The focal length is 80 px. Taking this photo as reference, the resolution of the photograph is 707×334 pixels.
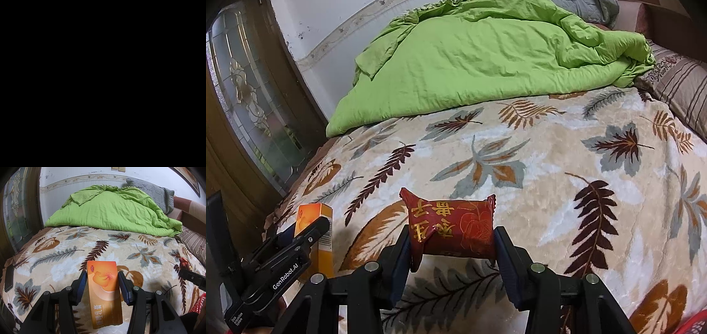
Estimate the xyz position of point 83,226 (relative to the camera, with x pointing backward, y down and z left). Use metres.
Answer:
(-0.526, -0.186, 0.133)

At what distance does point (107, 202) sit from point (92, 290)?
2.105ft

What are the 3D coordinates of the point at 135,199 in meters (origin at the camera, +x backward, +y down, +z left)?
(-0.593, -0.518, -0.320)

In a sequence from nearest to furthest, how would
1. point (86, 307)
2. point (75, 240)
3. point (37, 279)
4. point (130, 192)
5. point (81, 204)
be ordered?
1. point (86, 307)
2. point (37, 279)
3. point (75, 240)
4. point (81, 204)
5. point (130, 192)

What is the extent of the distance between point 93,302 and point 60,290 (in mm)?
132

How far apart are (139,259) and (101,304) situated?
25.2cm

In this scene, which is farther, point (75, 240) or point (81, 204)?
point (81, 204)

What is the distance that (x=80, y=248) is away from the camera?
317mm

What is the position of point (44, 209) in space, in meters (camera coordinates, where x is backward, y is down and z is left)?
(-0.751, -0.604, 0.815)

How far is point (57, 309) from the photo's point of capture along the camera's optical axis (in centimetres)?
12.1

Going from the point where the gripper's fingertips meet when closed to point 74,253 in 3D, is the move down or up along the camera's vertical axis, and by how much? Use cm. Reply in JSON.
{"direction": "up", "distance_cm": 3.2}

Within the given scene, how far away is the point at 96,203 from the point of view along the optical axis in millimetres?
529

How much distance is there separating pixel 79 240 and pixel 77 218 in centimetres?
25.7

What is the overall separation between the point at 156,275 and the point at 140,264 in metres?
0.077

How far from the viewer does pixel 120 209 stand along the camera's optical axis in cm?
55.3

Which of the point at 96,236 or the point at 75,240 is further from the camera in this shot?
the point at 96,236

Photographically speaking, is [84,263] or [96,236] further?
[96,236]

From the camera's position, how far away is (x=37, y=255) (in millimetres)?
269

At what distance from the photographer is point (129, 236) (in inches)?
18.12

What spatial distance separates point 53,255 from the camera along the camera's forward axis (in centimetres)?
28.7

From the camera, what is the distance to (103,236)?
1.437 feet

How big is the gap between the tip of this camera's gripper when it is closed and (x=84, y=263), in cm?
14.2

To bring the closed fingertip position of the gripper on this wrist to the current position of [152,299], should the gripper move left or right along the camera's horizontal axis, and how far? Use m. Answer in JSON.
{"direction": "right", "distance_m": 0.050}

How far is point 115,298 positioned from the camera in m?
0.092

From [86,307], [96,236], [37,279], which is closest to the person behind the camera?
[86,307]

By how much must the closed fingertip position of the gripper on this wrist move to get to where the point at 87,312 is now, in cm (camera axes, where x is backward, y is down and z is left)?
(-0.1, 9.2, 3.2)

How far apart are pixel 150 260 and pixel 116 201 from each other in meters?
0.554
